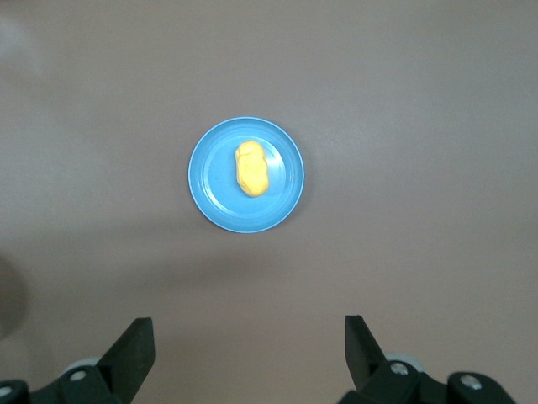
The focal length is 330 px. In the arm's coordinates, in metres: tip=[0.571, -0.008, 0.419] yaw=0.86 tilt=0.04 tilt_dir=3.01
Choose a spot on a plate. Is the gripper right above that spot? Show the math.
Plate: at (211, 180)
Going straight down, the gripper lands at: (268, 219)
Error right in the image ≈ -0.098 m
Error up in the image ≈ 0.068 m
Image right, in the arm's axes = (cos(yaw), sin(yaw)) = (cos(0.86), sin(0.86)) = (0.652, 0.758)
Image up, in the arm's axes = (-sin(yaw), cos(yaw)) = (-0.758, 0.652)
Move = error right × image right + error up × image up = -0.098 × (0.652, 0.758) + 0.068 × (-0.758, 0.652) = (-0.115, -0.030) m
Target = tip + move = (0.571, -0.008) + (-0.115, -0.030) = (0.456, -0.038) m
Distance to move = √((-0.115)² + (-0.030)²) = 0.119 m
Lined up (within 0.02 m)? 0.119 ≥ 0.02, so no
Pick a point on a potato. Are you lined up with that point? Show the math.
Potato: at (253, 168)
Going straight down, the gripper lands at: (268, 219)
Error right in the image ≈ -0.021 m
Error up in the image ≈ 0.086 m
Image right, in the arm's axes = (cos(yaw), sin(yaw)) = (cos(0.86), sin(0.86)) = (0.652, 0.758)
Image up, in the arm's axes = (-sin(yaw), cos(yaw)) = (-0.758, 0.652)
Move = error right × image right + error up × image up = -0.021 × (0.652, 0.758) + 0.086 × (-0.758, 0.652) = (-0.079, 0.040) m
Target = tip + move = (0.571, -0.008) + (-0.079, 0.040) = (0.492, 0.032) m
Distance to move = √((-0.079)² + 0.040²) = 0.089 m
Lined up (within 0.02 m)? 0.089 ≥ 0.02, so no
